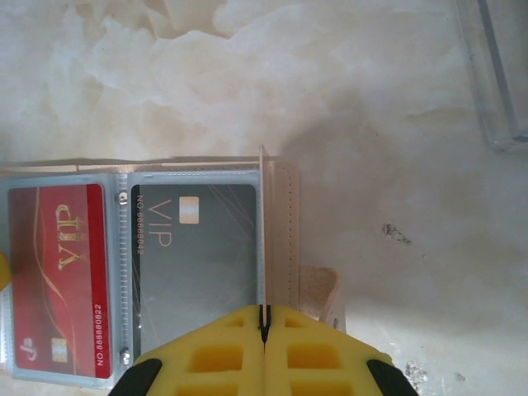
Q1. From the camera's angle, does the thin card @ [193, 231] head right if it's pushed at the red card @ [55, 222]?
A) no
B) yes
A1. A

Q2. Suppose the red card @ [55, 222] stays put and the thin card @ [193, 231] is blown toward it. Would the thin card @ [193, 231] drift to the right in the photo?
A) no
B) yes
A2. A

